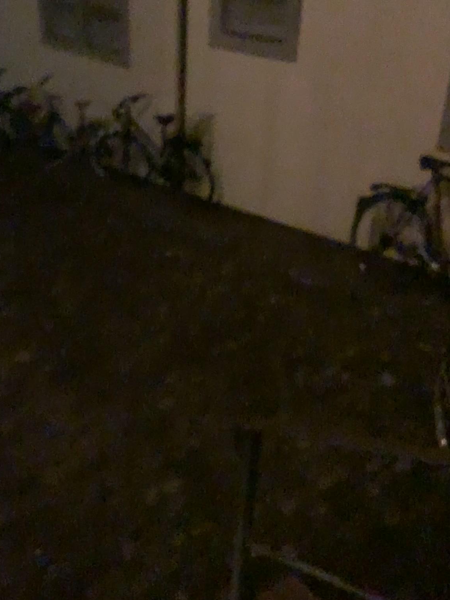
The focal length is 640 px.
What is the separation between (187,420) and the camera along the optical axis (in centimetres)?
335

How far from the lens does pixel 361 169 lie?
196 inches

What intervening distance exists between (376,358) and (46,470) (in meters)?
2.01

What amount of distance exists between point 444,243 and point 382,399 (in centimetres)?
172

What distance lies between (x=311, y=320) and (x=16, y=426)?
203cm

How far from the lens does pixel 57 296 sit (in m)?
4.56

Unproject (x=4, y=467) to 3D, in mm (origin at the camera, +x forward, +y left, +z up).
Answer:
(2982, 1024, -780)

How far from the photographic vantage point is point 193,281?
15.8ft

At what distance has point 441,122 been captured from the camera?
14.5ft

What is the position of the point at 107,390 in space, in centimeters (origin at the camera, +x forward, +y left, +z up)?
(357, 65, -51)

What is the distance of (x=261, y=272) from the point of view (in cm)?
495

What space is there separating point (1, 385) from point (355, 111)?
323cm

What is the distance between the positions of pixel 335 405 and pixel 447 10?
269 cm

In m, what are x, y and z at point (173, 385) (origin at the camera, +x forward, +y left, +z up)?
(3.64, 0.30, -0.48)

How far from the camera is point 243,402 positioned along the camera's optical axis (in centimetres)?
349

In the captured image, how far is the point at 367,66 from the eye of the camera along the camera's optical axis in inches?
184

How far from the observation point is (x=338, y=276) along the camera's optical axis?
488cm

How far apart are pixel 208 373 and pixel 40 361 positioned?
102 centimetres
